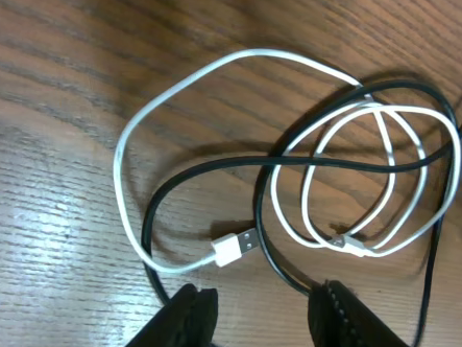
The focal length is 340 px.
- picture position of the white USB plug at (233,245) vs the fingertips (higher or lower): higher
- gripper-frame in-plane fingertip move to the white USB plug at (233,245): 1.2 centimeters left, 3.8 centimeters down
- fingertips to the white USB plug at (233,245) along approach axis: 7.5 centimeters
